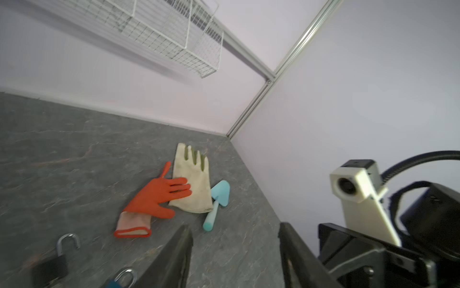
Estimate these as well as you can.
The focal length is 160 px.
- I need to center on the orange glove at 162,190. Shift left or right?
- Left.
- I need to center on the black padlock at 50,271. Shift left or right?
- Left.
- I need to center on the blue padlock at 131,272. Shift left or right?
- Left.
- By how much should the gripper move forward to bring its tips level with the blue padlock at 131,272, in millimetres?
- Roughly 102 millimetres.
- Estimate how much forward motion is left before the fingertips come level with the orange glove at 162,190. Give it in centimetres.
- Roughly 25.1 centimetres.
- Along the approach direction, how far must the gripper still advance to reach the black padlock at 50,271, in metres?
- Roughly 0.073 metres.
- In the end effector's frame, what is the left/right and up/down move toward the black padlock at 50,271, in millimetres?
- Left by 263 millimetres / down by 173 millimetres.
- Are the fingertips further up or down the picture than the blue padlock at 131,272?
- Up.
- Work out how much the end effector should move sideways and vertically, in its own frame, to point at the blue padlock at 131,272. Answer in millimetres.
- Left by 180 millimetres / down by 238 millimetres.
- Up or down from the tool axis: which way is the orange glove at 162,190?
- Down.
